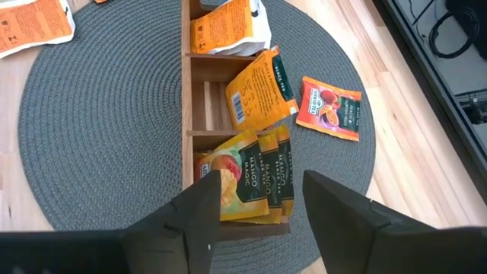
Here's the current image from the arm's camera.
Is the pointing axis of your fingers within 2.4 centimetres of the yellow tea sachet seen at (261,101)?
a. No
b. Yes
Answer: b.
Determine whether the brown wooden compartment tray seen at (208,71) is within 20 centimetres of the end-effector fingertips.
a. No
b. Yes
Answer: b.
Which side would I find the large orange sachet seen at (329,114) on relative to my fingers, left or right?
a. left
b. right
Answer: b.
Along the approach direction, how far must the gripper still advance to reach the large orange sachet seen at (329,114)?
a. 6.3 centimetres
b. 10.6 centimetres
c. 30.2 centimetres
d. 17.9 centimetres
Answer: d.
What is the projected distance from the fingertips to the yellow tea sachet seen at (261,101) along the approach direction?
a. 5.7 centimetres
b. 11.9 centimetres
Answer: b.
